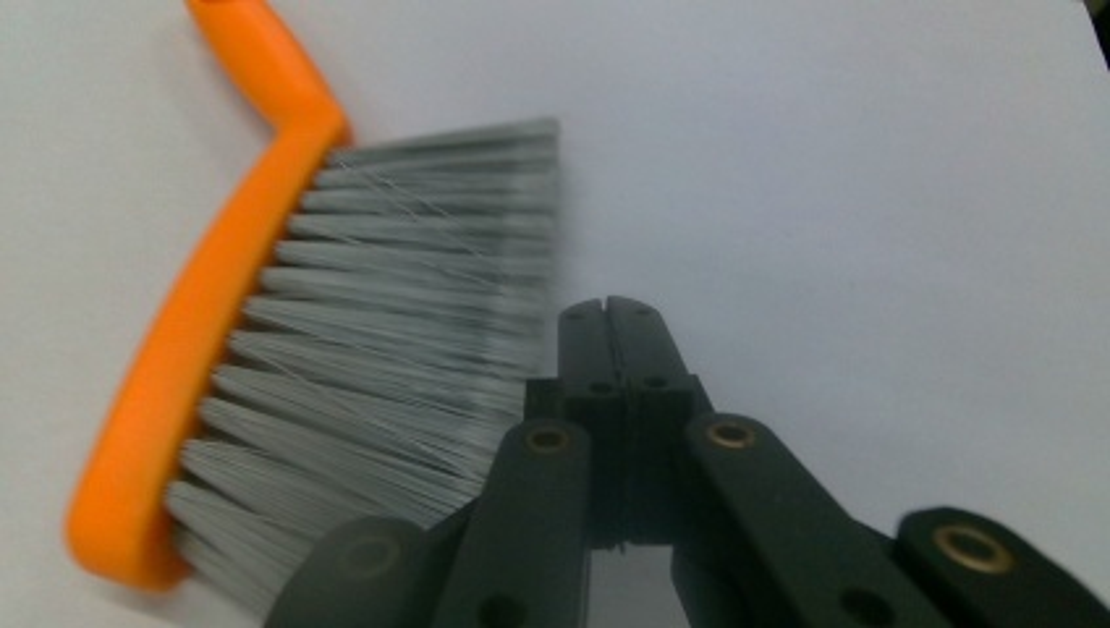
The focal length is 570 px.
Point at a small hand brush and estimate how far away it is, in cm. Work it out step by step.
Location: (349, 372)
Endpoints: (174, 288), (531, 371)
Size in the image = sqrt((531 - 174)^2 + (371 - 288)^2) = 367 px
Actual size: about 6.4 cm
Distance from the camera = focal length * actual size / size in the image = 570 * 6.4 / 367 = 9.9 cm
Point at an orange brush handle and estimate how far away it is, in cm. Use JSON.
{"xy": [121, 527], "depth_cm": 9.4}
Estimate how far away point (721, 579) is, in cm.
6.3
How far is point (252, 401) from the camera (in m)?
0.094
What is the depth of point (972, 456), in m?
0.131
